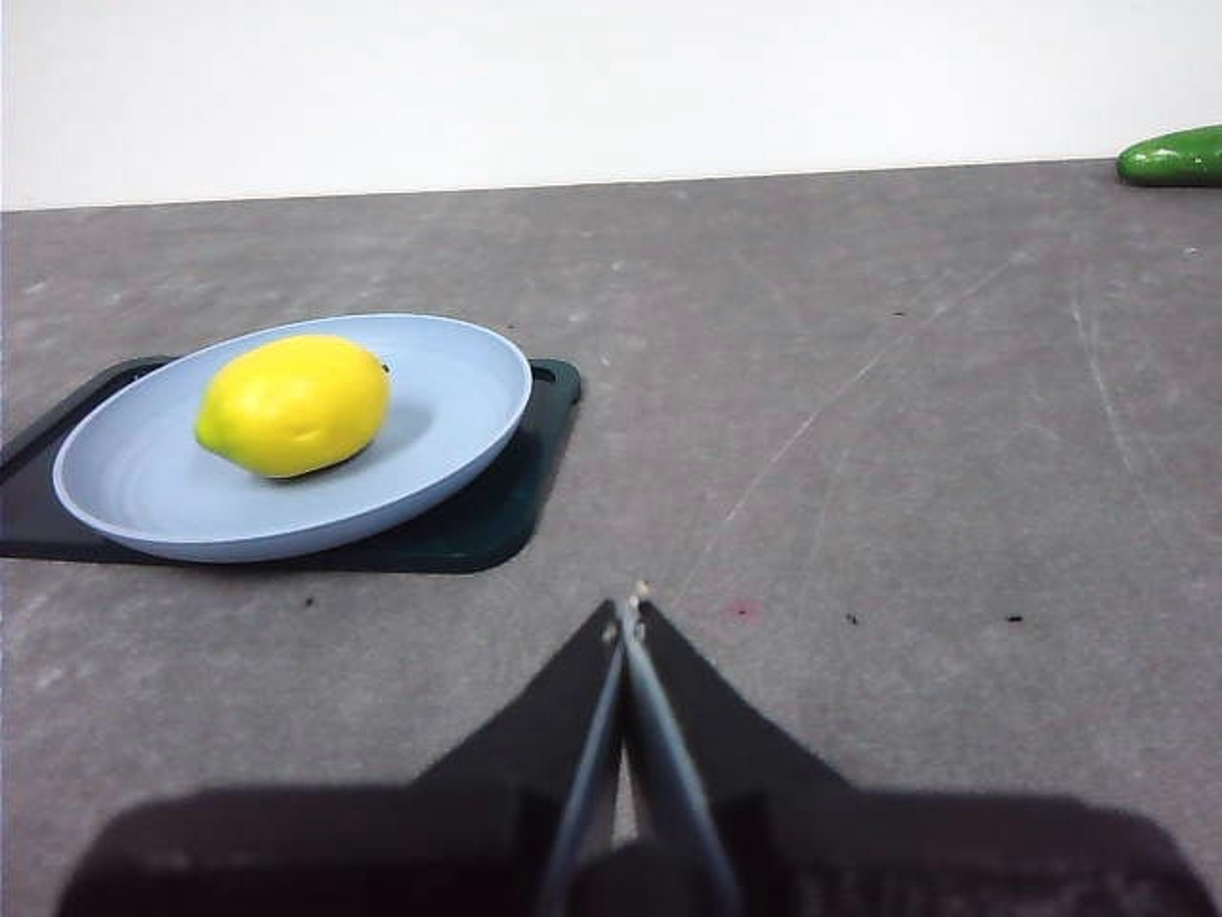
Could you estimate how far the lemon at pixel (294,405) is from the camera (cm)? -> The depth is 34.1 cm.
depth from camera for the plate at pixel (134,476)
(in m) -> Its depth is about 0.374 m.
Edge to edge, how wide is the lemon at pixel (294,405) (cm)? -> I'd estimate 5.4 cm.
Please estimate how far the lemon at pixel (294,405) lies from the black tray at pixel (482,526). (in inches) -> About 3.5 in, straight-line.
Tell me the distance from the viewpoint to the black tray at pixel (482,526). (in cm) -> The camera is 34.0 cm from the black tray at pixel (482,526).
